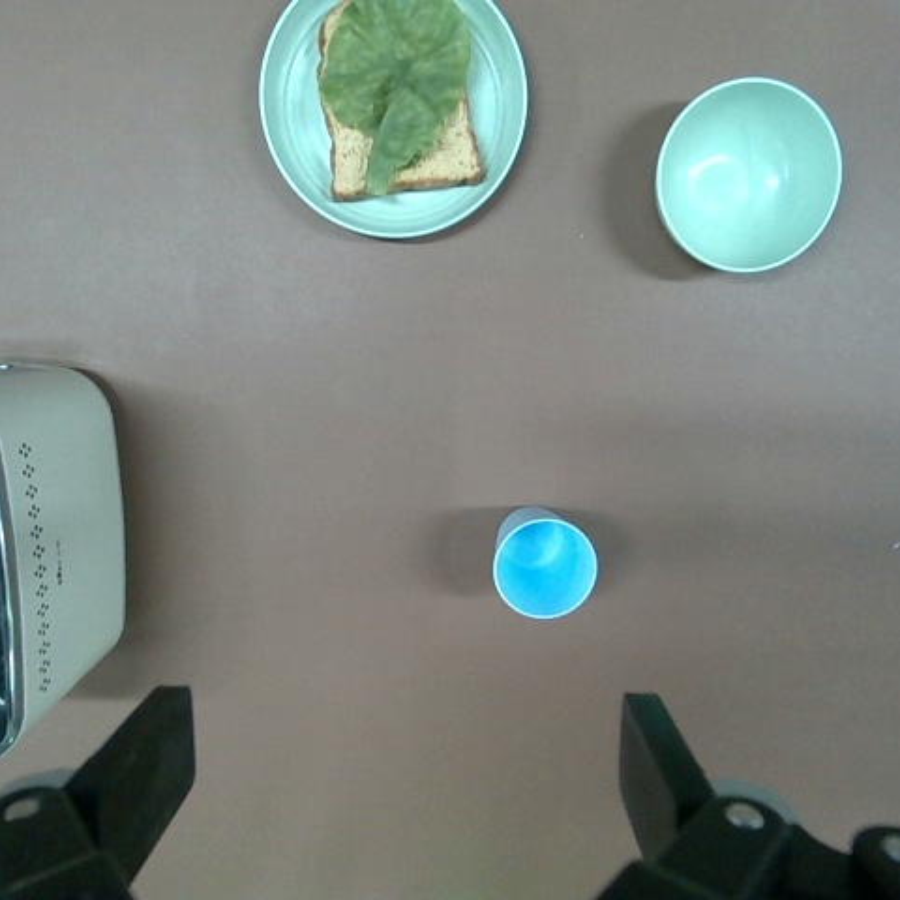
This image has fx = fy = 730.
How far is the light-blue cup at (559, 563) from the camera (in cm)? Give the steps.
Real span ≈ 8.4 cm
Edge pixels: (494, 563), (597, 563)
Span in pixels = 597 − 494 = 103 px
Depth = focal length × real span / span in pixels = 730 × 8.4 / 103 = 59.5 cm
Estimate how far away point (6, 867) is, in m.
0.090
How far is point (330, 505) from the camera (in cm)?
61.4
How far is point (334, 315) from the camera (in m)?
0.587
